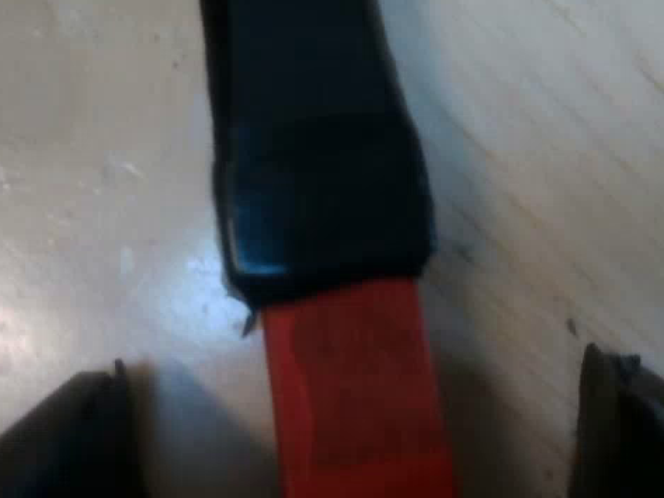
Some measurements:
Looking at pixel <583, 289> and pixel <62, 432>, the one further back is pixel <583, 289>.
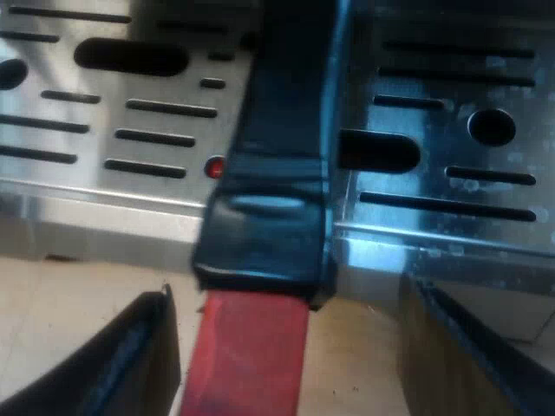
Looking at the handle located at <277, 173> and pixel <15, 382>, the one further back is pixel <15, 382>.
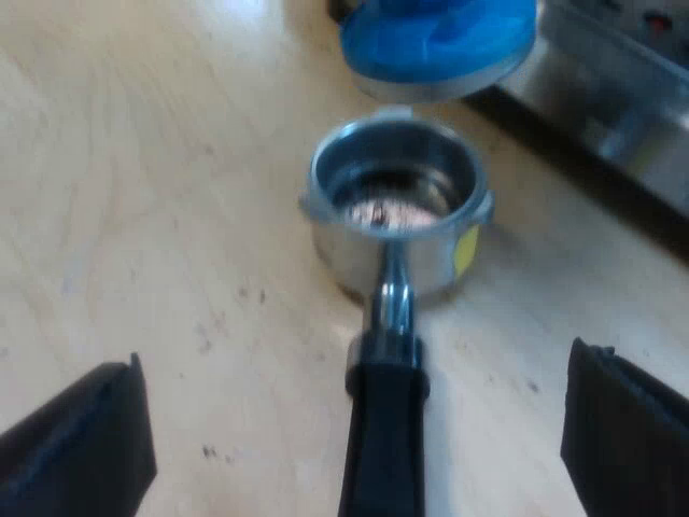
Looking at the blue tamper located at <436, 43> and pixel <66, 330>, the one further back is pixel <66, 330>.
